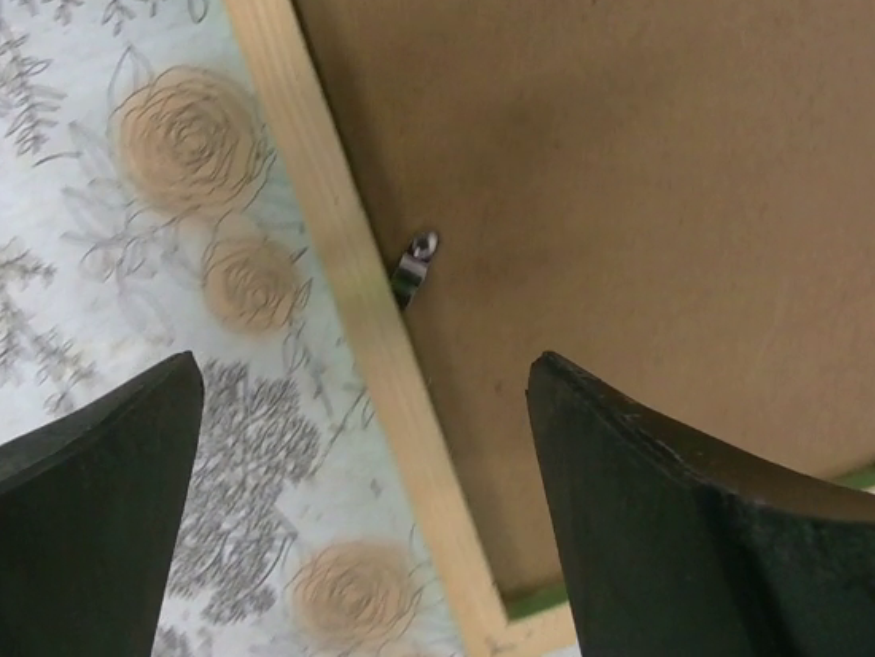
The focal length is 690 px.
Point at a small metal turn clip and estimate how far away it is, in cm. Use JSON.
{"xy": [408, 276], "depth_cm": 18.3}
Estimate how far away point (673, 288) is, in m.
0.194
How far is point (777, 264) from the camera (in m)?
0.195
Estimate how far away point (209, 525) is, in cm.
20.7
